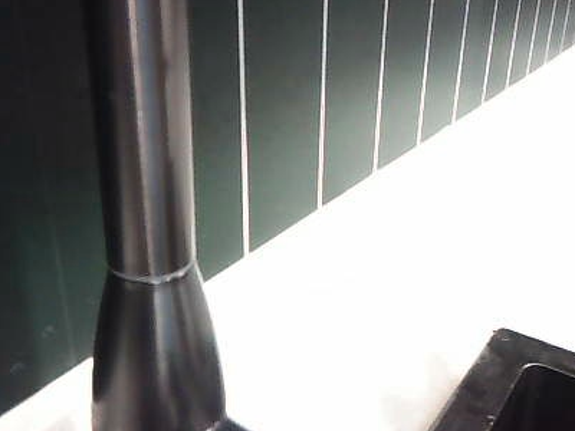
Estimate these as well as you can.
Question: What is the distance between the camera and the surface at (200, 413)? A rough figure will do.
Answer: Estimated at 20 centimetres.

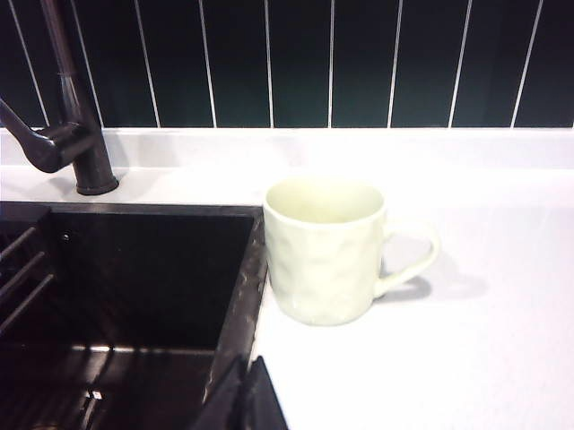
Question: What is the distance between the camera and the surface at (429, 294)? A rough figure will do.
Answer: Estimated at 33 centimetres.

